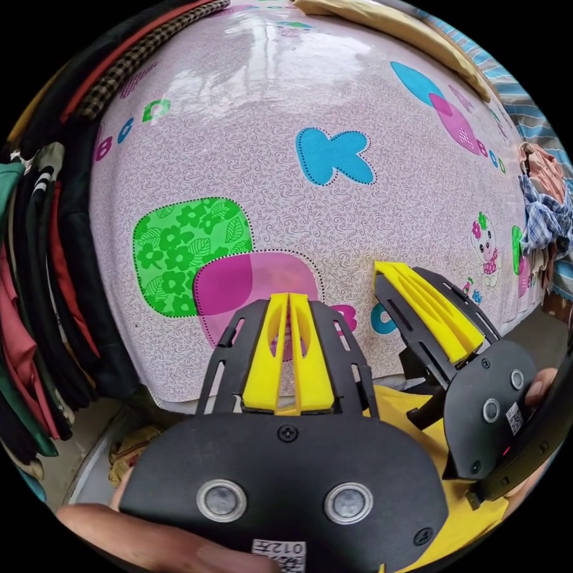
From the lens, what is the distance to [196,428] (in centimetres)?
4.3

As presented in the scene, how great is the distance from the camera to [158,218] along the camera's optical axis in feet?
0.606

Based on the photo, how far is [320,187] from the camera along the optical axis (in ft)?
0.653

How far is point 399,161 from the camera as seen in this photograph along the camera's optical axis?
0.196m

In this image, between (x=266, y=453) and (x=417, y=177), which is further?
(x=417, y=177)

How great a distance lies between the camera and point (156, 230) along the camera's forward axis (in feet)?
0.612

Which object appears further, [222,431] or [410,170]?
[410,170]

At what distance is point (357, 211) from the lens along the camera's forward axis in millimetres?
207

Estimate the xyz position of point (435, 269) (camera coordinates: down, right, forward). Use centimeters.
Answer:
(-3.0, 23.1, 22.0)

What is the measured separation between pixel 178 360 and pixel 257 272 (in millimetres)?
174

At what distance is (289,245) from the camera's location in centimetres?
20.8

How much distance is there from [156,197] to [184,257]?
9.1 centimetres

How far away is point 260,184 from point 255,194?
1.4 cm

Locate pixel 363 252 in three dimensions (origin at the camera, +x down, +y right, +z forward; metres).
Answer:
(-0.044, 0.098, 0.215)

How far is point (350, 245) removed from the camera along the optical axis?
0.212 metres

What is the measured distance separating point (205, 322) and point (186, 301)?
3.8 cm

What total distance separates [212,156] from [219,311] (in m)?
0.202

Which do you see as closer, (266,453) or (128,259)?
(266,453)

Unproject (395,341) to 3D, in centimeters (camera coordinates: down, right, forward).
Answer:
(8.1, 17.0, 23.8)

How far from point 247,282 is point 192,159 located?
18.1cm

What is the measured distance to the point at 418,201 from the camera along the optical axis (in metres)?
0.206
